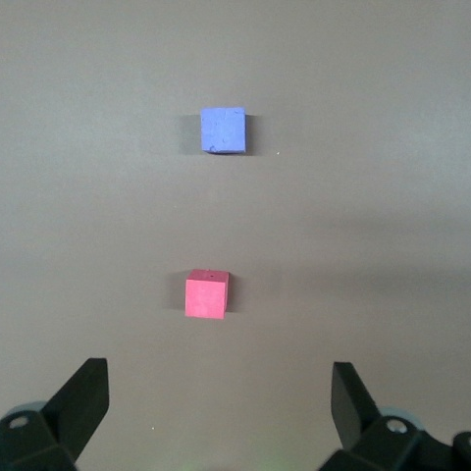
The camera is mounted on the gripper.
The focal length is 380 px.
Reading the photo as a north-up map, which of the pinkish-red block seen at x=207, y=285 or the purple cube seen at x=223, y=123 would you reach first when walking in from its southern edge? -> the pinkish-red block
If this photo were flipped upside down, would the purple cube seen at x=223, y=123 appear below the pinkish-red block seen at x=207, y=285? -> yes
